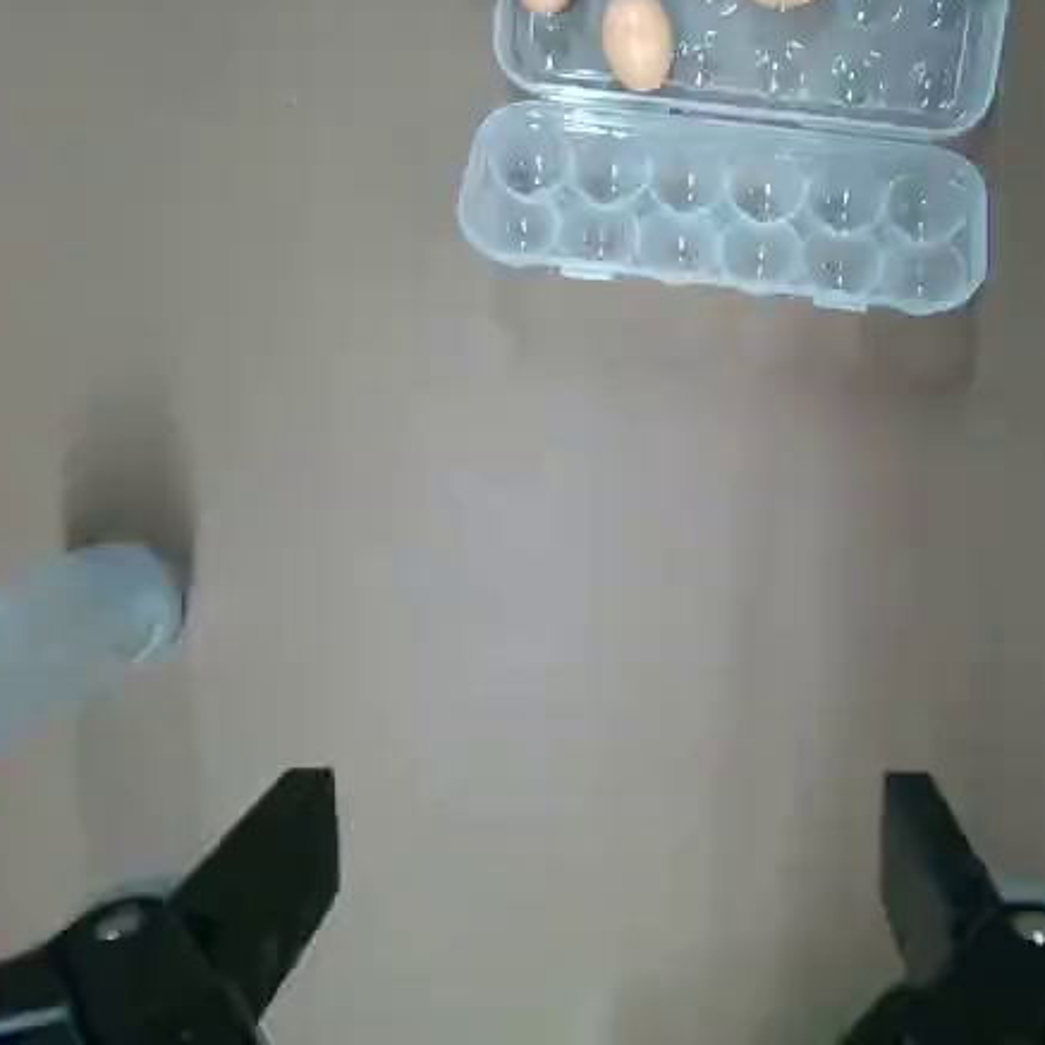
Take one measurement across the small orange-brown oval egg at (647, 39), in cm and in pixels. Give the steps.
Physical size ≈ 4.1 cm
Edge pixels: (603, 39), (673, 39)
Apparent size = 673 − 603 = 70 px
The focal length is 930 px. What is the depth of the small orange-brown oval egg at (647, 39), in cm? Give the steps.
Distance = focal length × physical size / apparent size = 930 × 4.1 / 70 = 54.5 cm
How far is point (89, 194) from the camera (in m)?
0.60
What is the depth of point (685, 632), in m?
0.63
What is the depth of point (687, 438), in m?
0.61
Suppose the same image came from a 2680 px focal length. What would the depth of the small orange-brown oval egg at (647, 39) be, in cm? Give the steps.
Distance = focal length × physical size / apparent size = 2680 × 4.1 / 70 = 157.0 cm
